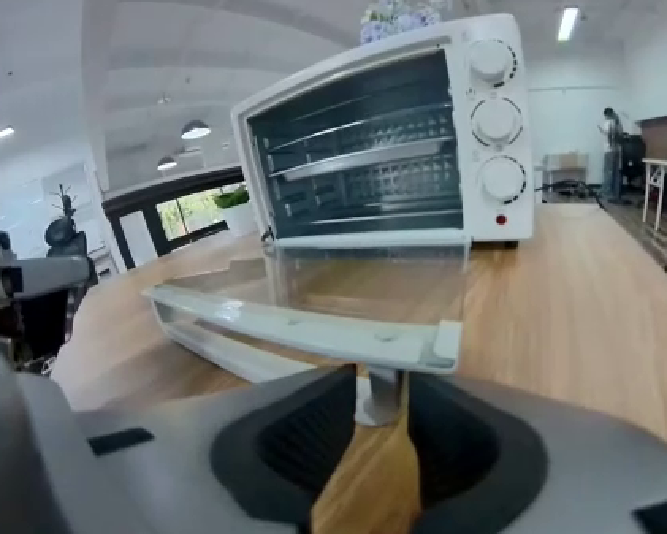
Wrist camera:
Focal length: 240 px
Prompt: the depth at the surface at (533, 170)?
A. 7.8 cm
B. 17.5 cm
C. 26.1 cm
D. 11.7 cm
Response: B

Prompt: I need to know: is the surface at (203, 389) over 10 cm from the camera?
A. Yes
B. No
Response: A

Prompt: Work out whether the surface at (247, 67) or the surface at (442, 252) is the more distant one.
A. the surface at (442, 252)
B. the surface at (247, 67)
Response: B

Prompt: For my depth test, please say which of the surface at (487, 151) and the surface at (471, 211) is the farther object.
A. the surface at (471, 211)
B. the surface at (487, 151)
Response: A

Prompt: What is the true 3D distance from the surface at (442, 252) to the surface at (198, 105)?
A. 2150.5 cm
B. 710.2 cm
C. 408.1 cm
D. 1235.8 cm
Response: B

